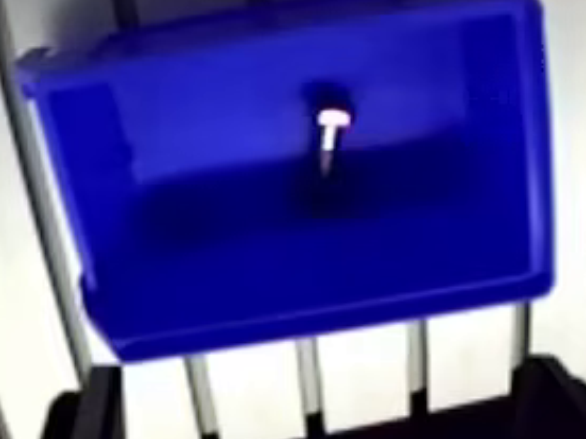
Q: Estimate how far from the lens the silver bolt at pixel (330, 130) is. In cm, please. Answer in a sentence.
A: From where the picture was taken, the silver bolt at pixel (330, 130) is about 30.7cm away.
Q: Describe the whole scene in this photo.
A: A blue plastic bin sits at a slight tilt on a pale surface crossed by greyish bars. Inside it is a small, bright object shaped like a bolt or screw, with a wide head and a narrow shaft. Dark shapes that look like gripper fingers show at the two bottom corners.
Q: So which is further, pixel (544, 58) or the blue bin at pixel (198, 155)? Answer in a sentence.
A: Between the blue bin at pixel (198, 155) and pixel (544, 58), the one that lies farther from the camera is the blue bin at pixel (198, 155).
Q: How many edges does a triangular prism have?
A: A triangular prism has nine edges.
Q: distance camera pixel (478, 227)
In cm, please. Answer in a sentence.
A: The picture puts pixel (478, 227) at a depth of 30.1cm.
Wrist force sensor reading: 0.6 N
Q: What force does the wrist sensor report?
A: 0.6 N
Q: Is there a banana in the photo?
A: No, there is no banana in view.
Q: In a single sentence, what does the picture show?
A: It shows a blue bin holding one small bolt-like object, seen from a gripper's camera.
